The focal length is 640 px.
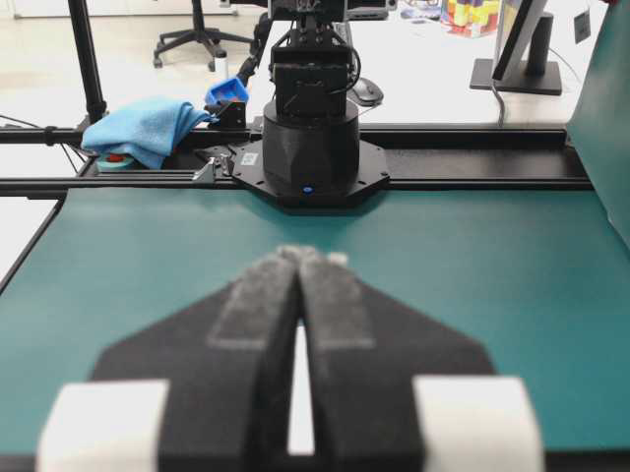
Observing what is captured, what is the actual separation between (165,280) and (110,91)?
2.809m

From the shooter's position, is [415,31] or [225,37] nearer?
[415,31]

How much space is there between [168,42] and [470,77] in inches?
114.99

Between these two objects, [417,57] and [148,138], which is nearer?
[148,138]

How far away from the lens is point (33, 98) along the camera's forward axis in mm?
3067

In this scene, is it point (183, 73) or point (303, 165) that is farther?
point (183, 73)

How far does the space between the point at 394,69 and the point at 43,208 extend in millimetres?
724

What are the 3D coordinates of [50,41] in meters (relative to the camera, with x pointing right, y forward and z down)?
(-1.585, 3.892, -1.241)

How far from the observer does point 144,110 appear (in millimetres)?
773

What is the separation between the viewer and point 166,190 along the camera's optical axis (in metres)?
0.699

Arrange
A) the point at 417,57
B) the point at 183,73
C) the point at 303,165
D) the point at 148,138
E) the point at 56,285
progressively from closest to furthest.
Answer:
1. the point at 56,285
2. the point at 303,165
3. the point at 148,138
4. the point at 417,57
5. the point at 183,73

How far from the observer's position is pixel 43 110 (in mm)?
2948

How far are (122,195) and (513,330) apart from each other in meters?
0.424

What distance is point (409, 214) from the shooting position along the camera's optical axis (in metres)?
0.662

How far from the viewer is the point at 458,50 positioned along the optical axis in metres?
1.325

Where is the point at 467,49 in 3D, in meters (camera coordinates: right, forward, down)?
(0.326, 1.335, -0.409)

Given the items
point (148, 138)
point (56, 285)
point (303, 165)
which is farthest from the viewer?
point (148, 138)

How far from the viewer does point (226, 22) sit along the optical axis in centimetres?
405.9

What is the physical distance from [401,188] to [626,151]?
9.00 inches

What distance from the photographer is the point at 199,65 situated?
3505 millimetres

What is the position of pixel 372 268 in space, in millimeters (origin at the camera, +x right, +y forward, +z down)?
(56, 579, 21)

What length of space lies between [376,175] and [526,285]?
206 millimetres

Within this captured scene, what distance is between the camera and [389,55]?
4.175 ft
